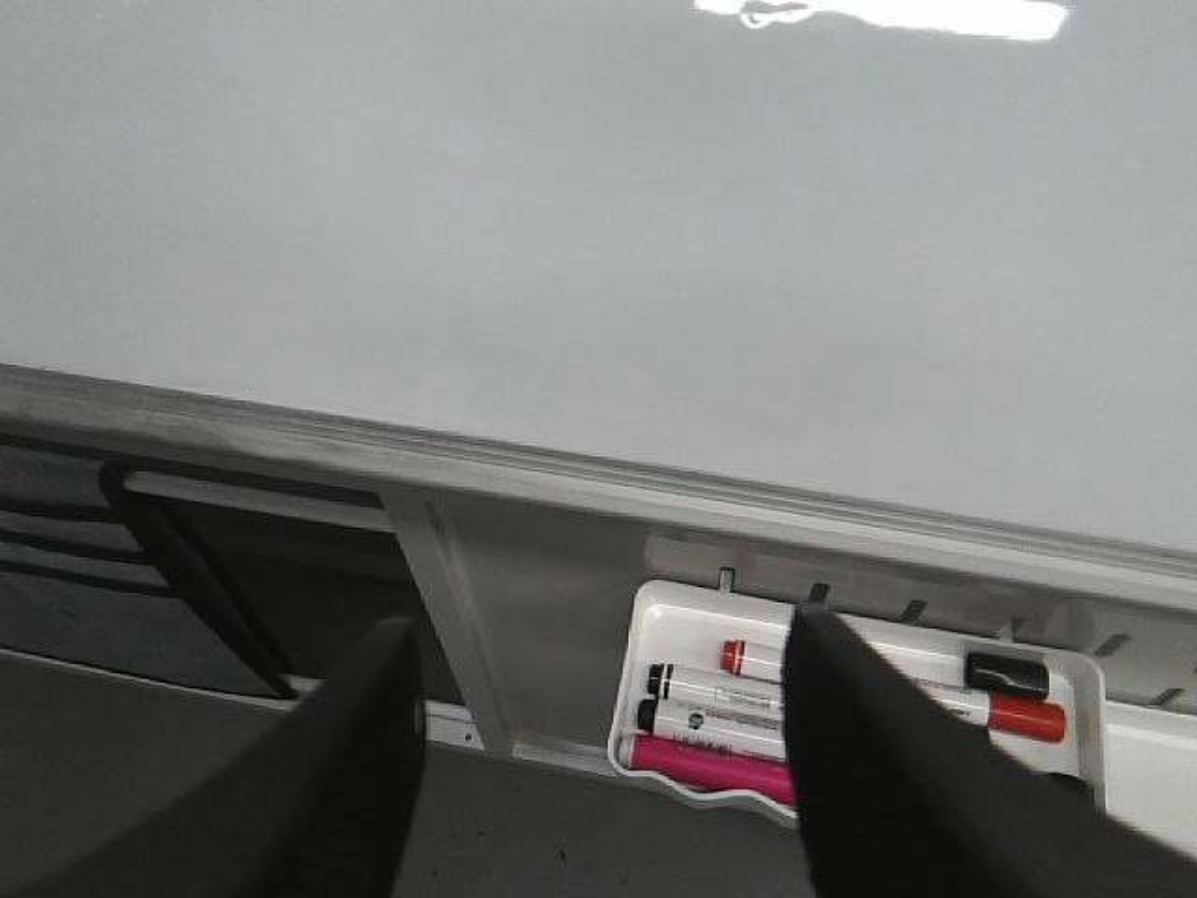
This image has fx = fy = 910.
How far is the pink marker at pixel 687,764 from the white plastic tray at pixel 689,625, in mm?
60 mm
